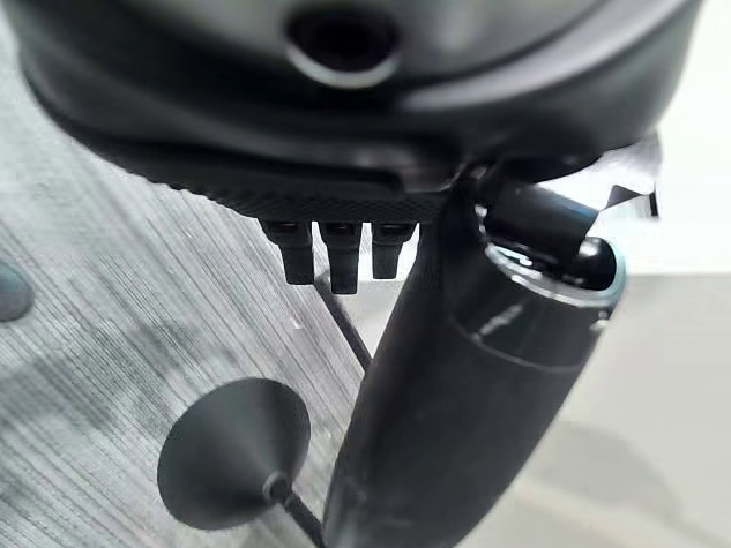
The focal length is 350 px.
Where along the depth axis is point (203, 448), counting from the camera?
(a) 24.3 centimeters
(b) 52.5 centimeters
(b)
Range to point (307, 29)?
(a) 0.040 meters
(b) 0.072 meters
(a)
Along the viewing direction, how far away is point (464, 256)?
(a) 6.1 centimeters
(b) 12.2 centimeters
(a)
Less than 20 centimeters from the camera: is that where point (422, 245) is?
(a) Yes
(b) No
(a)
